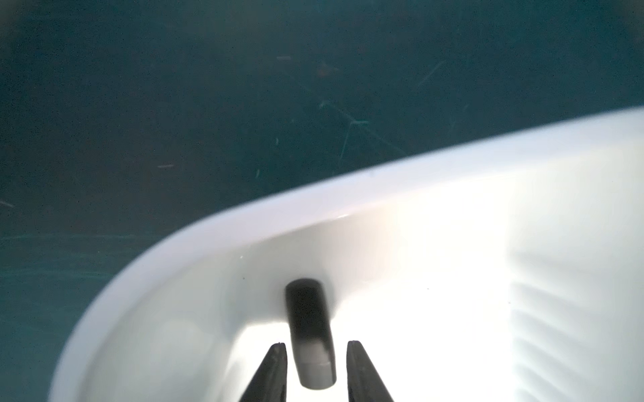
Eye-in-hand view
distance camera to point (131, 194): 9.6 centimeters.
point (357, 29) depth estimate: 9.0 centimeters.
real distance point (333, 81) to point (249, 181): 5.3 centimeters.
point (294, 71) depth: 9.2 centimeters.
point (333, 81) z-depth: 9.3 centimeters.
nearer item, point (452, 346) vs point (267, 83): Point (267, 83).
